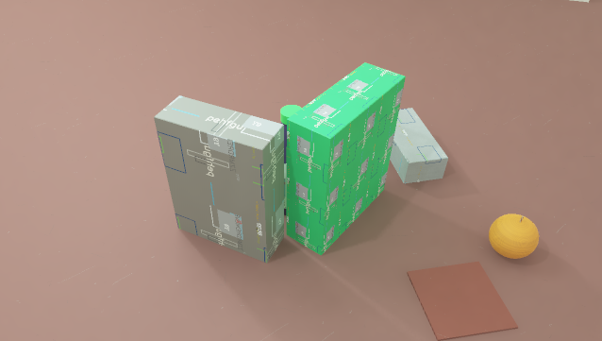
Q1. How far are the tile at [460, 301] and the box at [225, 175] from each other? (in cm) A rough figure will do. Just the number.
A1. 34

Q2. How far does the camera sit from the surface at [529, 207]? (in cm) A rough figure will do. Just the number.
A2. 76

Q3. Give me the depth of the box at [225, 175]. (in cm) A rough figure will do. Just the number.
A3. 58

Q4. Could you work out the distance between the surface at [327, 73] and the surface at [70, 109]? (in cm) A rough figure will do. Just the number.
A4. 54

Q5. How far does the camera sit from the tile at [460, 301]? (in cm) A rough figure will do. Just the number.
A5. 62

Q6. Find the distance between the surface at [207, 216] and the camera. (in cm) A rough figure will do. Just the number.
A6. 65

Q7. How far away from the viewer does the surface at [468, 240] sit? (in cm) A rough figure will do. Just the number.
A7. 70

